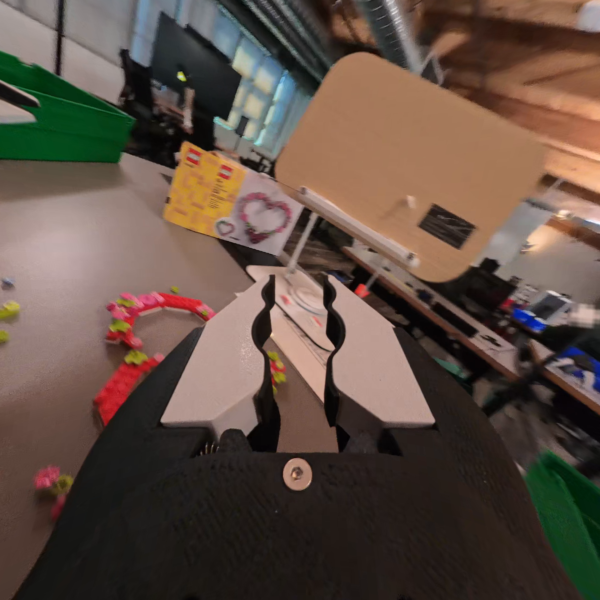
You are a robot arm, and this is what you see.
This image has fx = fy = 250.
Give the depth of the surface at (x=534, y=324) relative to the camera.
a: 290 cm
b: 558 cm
a
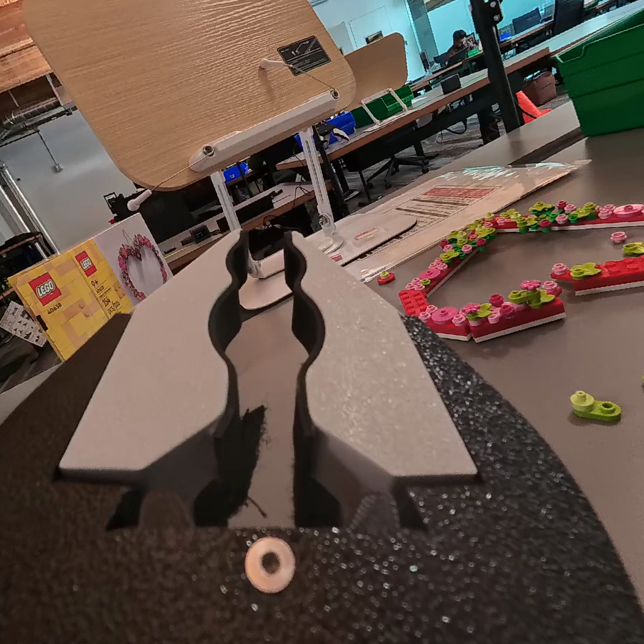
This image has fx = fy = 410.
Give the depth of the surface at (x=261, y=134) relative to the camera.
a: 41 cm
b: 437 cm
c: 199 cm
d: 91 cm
a
